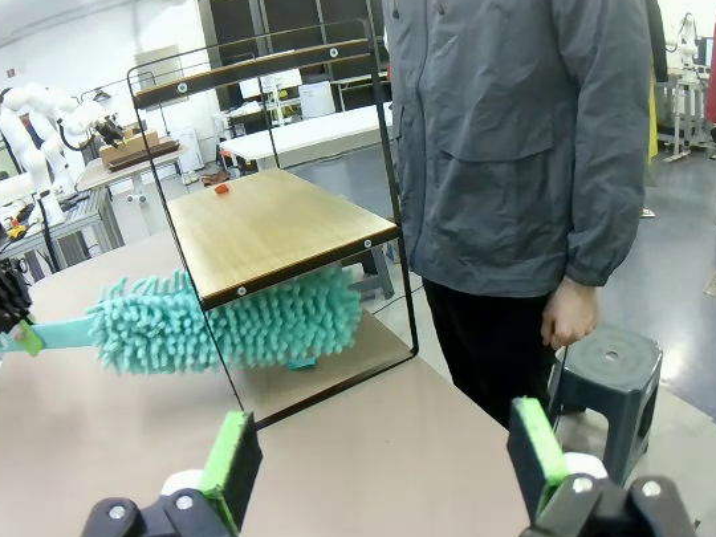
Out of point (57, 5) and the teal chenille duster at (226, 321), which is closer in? teal chenille duster at (226, 321)
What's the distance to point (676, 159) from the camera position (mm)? 3193
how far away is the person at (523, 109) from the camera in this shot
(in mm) 519
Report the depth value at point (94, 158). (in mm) 2676
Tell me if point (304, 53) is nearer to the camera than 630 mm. yes
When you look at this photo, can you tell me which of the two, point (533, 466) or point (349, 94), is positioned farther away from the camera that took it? point (349, 94)
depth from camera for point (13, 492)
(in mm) 406
